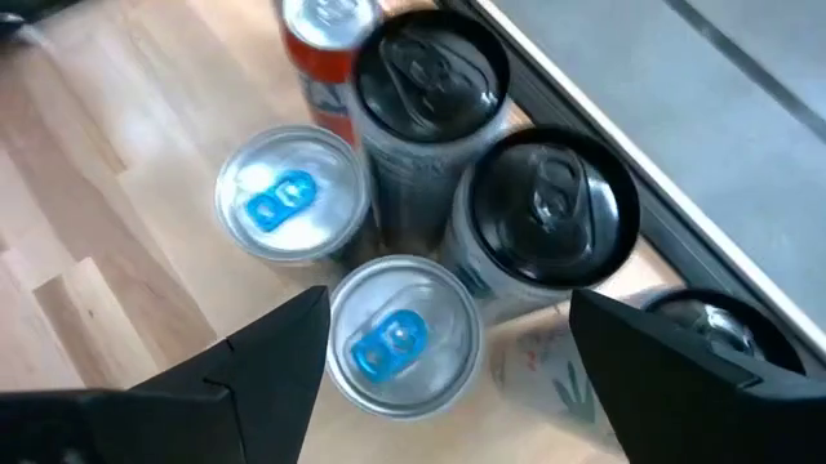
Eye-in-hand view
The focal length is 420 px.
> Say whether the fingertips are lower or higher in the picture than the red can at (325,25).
Lower.
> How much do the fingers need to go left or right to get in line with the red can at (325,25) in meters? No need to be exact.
Left by 0.07 m.
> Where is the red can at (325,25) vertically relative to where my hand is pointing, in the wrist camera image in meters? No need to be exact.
Up by 0.08 m.
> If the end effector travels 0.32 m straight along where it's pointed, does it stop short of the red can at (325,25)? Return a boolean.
False
